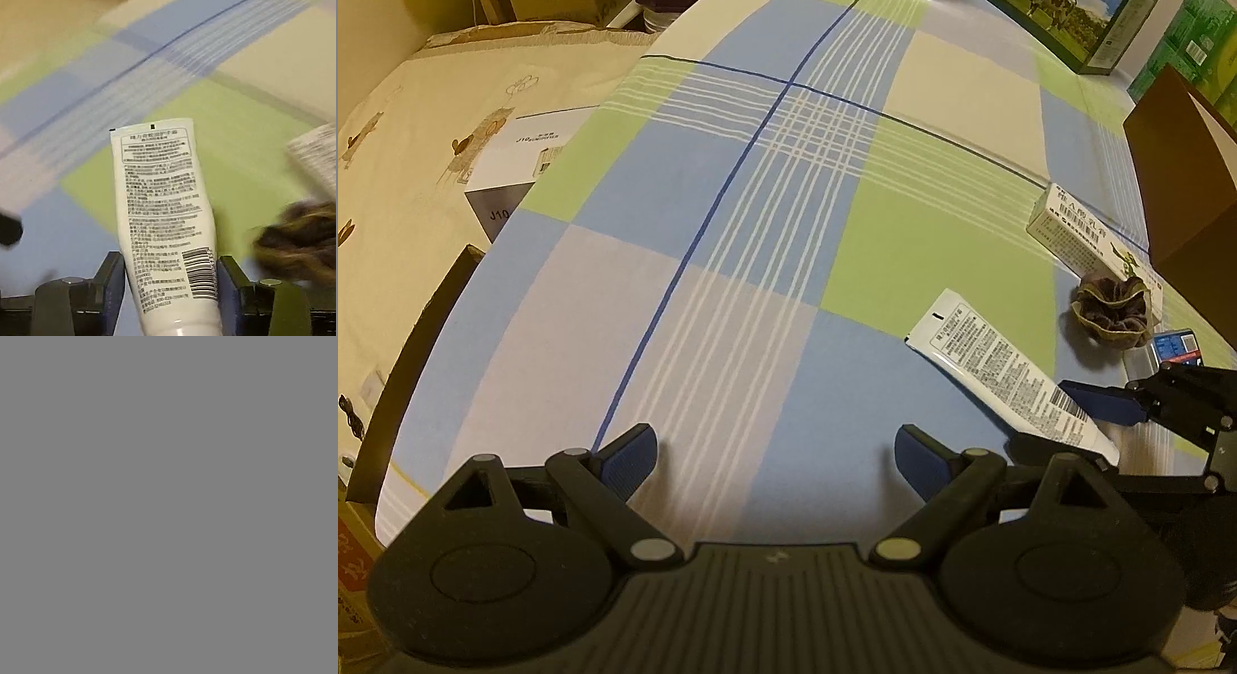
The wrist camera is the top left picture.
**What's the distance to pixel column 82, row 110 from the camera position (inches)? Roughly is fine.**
Approx. 14 inches.

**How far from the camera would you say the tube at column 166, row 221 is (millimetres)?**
Approx. 154 millimetres.

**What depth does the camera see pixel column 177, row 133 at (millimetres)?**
Approx. 186 millimetres.

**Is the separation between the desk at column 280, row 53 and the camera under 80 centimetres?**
Yep.

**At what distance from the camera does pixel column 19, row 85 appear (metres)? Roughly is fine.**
Approx. 0.41 metres.

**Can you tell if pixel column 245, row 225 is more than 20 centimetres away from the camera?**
Yep.

